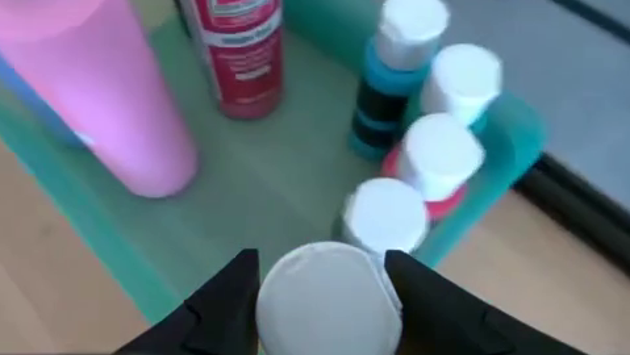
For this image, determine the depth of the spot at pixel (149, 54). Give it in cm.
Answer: Close to 17.0 cm.
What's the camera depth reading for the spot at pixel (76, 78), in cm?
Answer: 14.5 cm.
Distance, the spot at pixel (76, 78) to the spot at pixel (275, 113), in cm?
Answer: I get 14.3 cm.
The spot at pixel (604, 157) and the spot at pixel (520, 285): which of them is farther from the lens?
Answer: The spot at pixel (604, 157) is deeper.
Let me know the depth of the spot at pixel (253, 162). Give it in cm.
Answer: 26.0 cm, roughly.
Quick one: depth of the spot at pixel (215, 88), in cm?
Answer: 24.8 cm or so.
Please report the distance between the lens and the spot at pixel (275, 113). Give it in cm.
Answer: That's 27.5 cm.
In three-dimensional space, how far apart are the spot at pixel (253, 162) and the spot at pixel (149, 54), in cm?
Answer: That's roughly 10.3 cm.
